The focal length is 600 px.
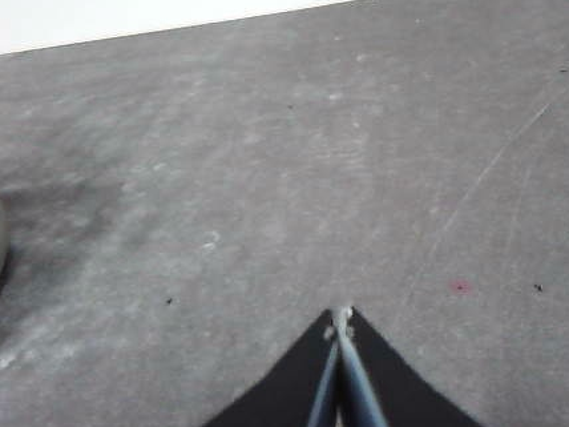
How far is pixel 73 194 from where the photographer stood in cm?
47.2

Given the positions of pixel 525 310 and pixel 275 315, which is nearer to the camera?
pixel 525 310

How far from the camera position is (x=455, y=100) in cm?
45.8

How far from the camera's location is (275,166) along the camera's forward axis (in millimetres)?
437

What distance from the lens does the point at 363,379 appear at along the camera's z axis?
94mm

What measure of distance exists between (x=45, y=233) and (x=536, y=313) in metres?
0.326

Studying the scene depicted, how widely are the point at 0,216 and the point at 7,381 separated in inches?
4.47

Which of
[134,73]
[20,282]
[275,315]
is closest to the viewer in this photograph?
[275,315]

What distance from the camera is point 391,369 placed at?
0.098 metres

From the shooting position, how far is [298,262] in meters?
0.342

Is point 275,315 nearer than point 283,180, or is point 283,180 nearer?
point 275,315

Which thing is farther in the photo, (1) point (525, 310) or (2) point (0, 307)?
(2) point (0, 307)

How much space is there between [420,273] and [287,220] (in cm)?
10.2

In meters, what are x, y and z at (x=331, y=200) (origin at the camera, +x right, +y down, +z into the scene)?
(0.030, -0.009, 0.386)

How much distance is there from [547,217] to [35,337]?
0.947 feet

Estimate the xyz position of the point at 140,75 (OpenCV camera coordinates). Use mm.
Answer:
(-155, -150, 668)

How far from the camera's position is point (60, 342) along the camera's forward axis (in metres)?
0.334

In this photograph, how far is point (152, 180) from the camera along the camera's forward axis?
18.29 inches

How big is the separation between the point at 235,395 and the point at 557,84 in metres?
0.336

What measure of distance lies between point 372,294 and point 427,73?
0.272 m

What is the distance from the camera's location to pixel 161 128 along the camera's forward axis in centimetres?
54.0

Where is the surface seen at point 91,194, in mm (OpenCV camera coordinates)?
(-144, -14, 466)

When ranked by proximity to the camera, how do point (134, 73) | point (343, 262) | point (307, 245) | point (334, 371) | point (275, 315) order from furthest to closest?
point (134, 73), point (307, 245), point (343, 262), point (275, 315), point (334, 371)
